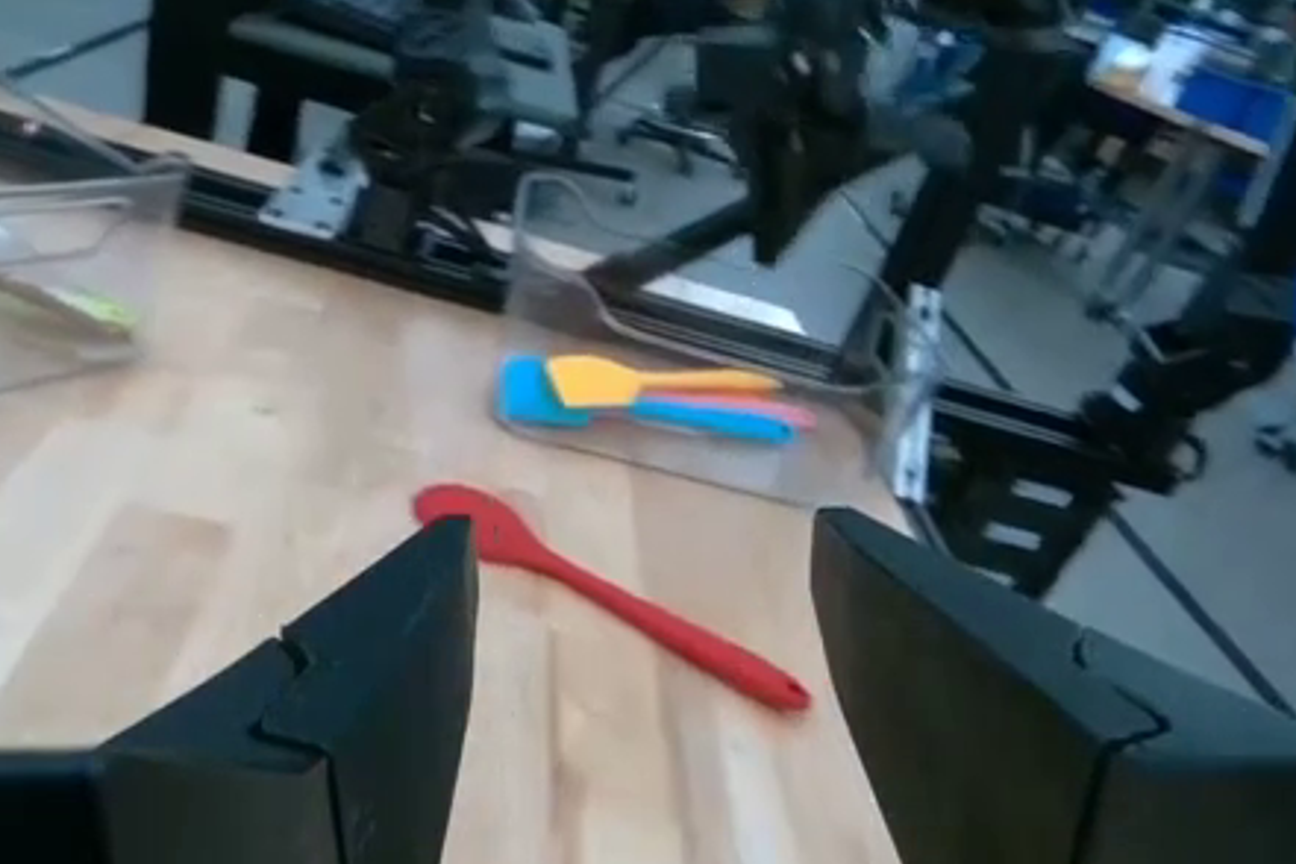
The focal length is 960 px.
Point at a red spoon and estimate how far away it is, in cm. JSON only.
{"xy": [512, 545], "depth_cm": 44.3}
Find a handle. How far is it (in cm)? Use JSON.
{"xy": [765, 686], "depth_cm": 40.2}
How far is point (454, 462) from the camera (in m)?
0.494
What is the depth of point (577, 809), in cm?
33.2
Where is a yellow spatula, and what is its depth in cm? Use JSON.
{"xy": [595, 383], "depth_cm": 55.5}
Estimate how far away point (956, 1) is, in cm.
50.6
